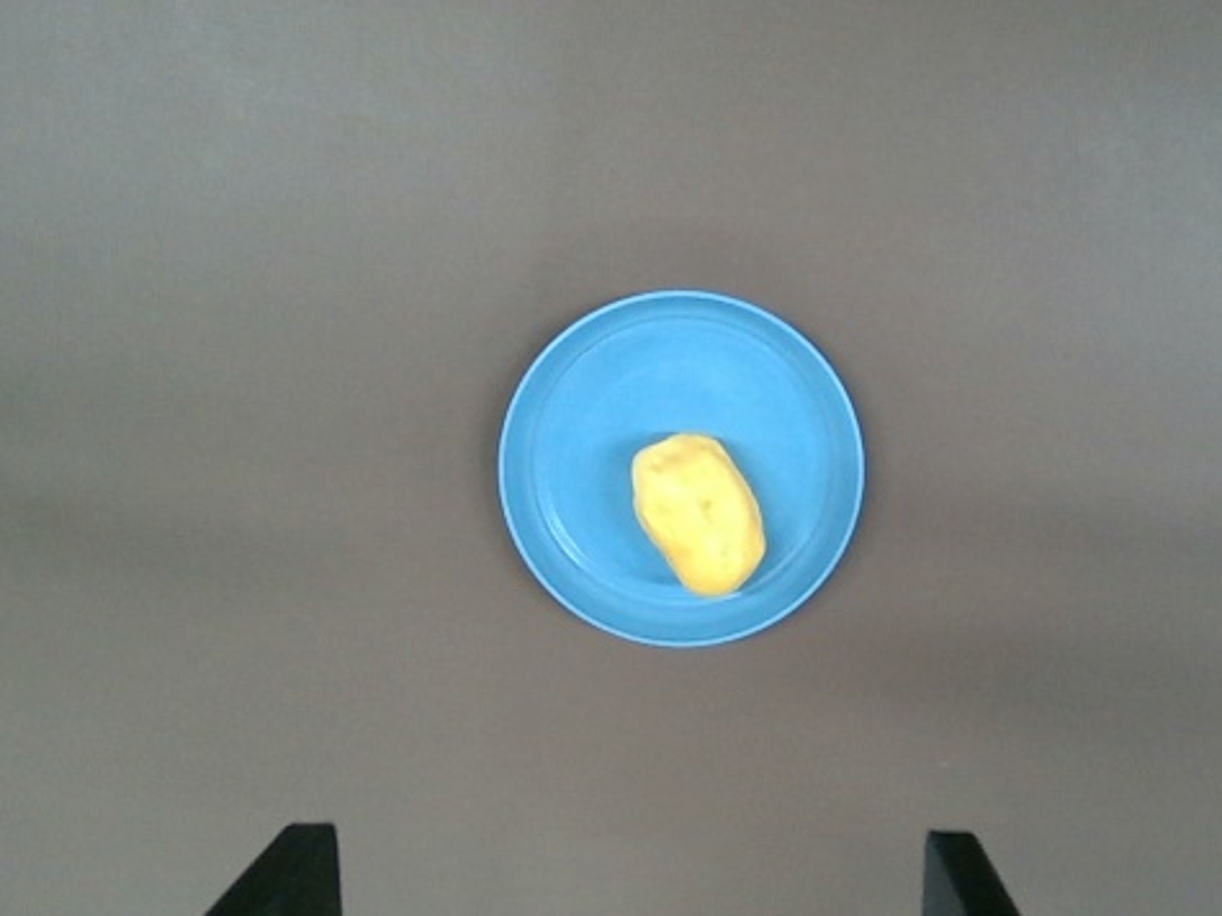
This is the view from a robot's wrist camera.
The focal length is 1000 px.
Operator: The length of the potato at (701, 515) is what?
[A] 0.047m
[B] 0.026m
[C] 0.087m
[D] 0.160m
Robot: [C]
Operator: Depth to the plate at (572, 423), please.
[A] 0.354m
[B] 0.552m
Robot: [B]
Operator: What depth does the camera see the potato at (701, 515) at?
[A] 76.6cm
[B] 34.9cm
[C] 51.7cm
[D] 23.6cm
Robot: [C]
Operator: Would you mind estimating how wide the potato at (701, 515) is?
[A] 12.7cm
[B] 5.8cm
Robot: [B]
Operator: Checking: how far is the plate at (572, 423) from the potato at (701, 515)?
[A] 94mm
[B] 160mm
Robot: [A]
